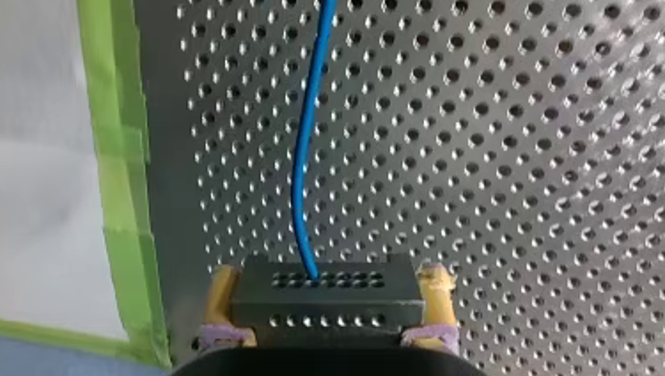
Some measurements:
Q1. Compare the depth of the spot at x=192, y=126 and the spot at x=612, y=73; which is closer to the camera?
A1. spot at x=612, y=73

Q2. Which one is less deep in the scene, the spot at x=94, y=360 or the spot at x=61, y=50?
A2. spot at x=61, y=50

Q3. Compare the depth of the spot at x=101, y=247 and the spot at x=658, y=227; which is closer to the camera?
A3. spot at x=658, y=227

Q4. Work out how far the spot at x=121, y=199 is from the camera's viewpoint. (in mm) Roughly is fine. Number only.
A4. 407

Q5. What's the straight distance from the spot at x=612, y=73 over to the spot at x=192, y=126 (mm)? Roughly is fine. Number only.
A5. 263

